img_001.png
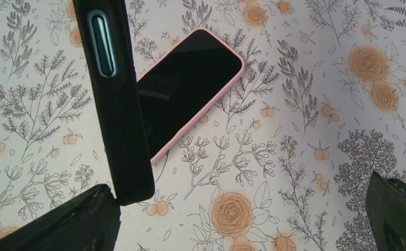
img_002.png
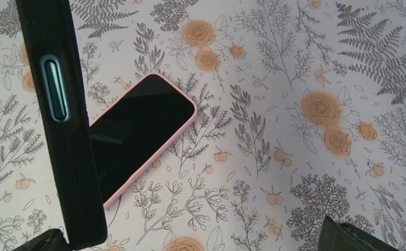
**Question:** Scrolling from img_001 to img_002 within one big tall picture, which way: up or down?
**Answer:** up

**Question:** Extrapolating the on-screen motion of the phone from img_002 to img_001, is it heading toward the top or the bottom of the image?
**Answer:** the top

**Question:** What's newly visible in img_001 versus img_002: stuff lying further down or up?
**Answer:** down

